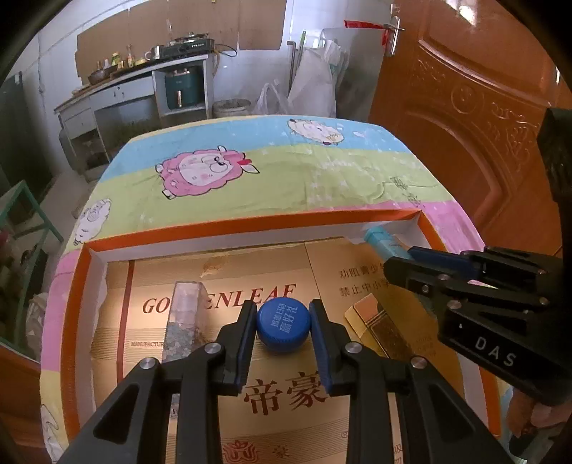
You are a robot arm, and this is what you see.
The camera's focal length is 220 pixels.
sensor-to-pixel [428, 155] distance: 0.526 meters.
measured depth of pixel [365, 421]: 0.045 meters.
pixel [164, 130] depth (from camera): 0.318 meters.
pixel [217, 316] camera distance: 0.137 meters.
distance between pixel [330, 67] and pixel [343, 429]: 1.335 meters.
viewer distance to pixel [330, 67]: 0.852 meters.
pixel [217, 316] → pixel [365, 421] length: 0.114 meters.
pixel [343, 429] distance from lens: 0.097 meters.
